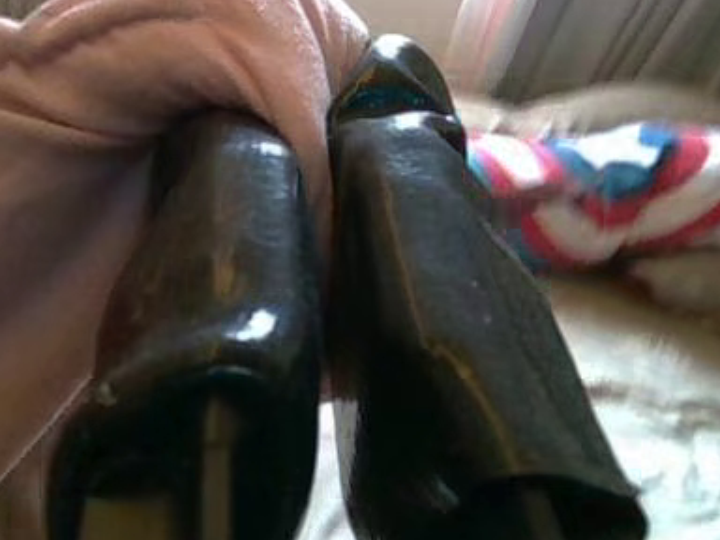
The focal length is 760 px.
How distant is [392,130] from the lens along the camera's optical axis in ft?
0.24

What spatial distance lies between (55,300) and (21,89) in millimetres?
27

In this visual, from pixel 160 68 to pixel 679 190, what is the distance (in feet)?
3.60

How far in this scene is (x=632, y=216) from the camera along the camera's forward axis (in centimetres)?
111.0

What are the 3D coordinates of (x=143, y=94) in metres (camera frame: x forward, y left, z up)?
(0.077, 0.023, 0.019)

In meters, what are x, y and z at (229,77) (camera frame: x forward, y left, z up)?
(0.072, 0.013, 0.019)

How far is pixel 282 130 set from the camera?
0.233 feet

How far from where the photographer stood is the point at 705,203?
106.5 centimetres

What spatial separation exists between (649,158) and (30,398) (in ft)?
3.58

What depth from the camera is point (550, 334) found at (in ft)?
0.24

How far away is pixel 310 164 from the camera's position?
7.1 centimetres

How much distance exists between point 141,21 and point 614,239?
112.9 cm

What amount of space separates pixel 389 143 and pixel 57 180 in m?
0.04

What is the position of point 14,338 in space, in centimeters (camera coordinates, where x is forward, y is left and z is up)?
(9.3, 4.5, -0.9)

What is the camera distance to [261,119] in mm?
72

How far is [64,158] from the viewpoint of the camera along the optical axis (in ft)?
0.28

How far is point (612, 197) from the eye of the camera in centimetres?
109.7
